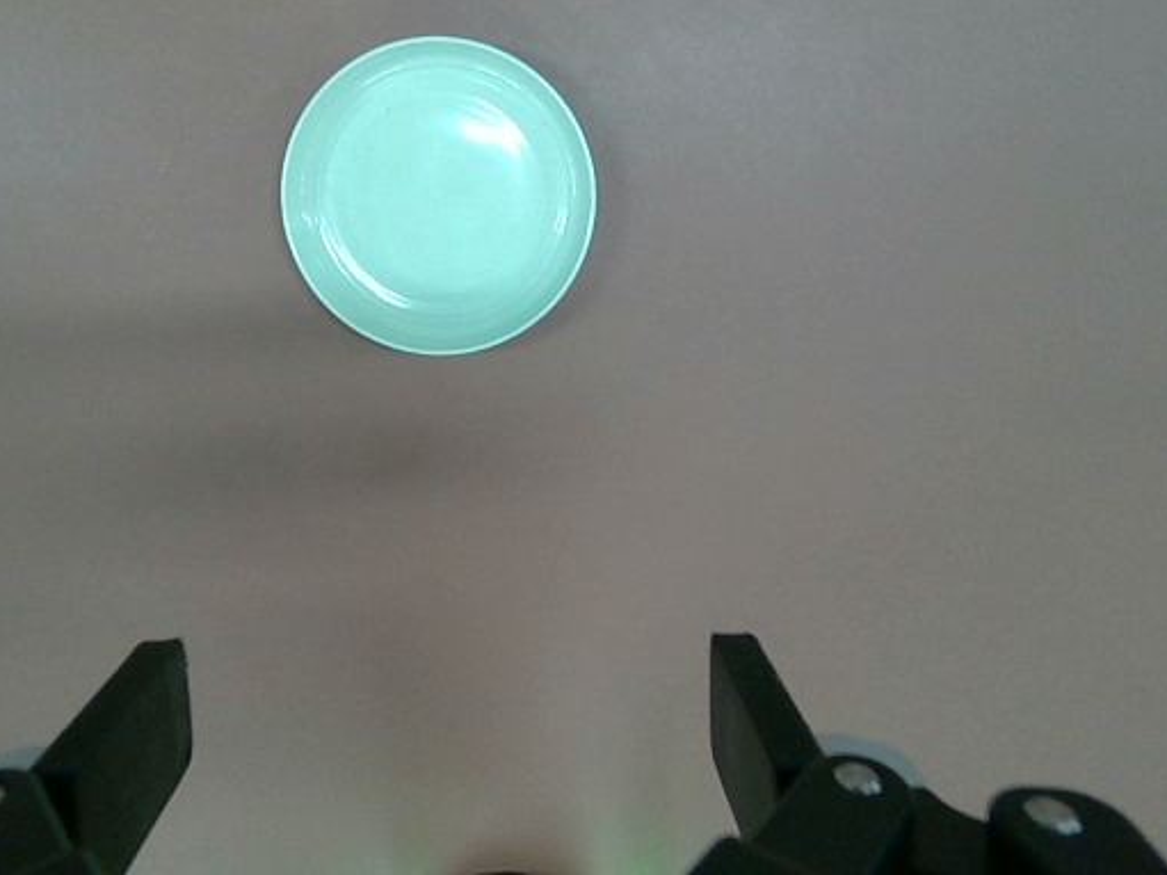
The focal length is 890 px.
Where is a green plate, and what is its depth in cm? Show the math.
Position in the image: (435, 197)
Edges: (439, 37), (439, 355)
Apparent size = 355 - 37 = 318 px
Real size ≈ 19.9 cm
Distance from the camera = focal length × real size / apparent size = 890 × 19.9 / 318 = 55.7 cm
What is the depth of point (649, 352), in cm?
59.4
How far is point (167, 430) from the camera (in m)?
0.615
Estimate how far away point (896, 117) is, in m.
0.562
